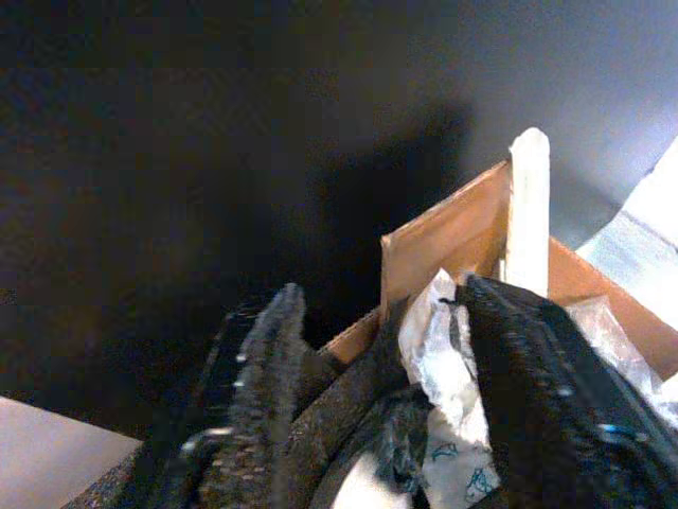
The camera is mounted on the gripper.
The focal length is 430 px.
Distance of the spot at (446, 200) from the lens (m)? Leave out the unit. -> 0.27
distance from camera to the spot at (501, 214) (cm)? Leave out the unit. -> 33
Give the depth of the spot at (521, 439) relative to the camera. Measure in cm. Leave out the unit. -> 7
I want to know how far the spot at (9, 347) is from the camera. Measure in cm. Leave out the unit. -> 19
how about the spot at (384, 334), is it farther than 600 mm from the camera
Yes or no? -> no
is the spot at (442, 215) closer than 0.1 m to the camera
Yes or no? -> no
